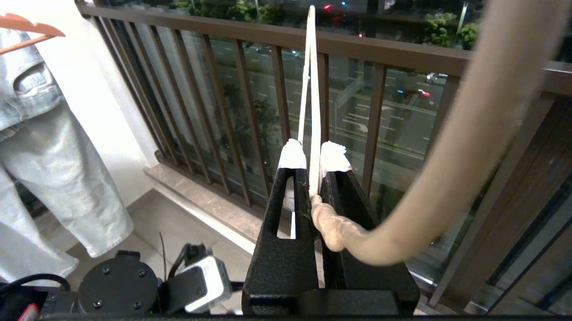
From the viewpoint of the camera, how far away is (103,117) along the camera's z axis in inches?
55.16

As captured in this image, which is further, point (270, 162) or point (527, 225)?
point (270, 162)

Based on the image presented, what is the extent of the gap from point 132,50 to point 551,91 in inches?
55.41

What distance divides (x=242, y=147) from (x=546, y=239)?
3.022 feet

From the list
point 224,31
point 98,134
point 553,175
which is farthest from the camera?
point 98,134

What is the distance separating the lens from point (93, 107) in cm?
134.7

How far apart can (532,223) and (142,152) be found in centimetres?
172.5

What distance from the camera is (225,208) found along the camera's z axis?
58.04 inches

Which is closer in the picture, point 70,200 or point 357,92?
point 357,92

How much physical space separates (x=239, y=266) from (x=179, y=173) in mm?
703

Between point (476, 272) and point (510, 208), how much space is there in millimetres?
227

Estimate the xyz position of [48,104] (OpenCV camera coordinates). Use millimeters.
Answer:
(-649, -154, 784)

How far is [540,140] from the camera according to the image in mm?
495

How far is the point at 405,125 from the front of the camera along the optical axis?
650mm

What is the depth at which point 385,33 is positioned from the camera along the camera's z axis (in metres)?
0.597

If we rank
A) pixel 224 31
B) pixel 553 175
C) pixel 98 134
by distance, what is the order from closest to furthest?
pixel 553 175, pixel 224 31, pixel 98 134

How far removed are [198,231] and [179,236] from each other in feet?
0.341

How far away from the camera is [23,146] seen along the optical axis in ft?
2.606

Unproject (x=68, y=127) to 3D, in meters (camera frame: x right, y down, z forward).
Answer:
(-0.667, -0.103, 0.879)

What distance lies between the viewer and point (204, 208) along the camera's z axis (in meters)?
1.497

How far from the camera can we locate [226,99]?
101.6 cm

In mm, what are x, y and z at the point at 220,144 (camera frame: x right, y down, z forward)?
(-279, -73, 1225)

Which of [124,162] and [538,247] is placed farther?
[124,162]
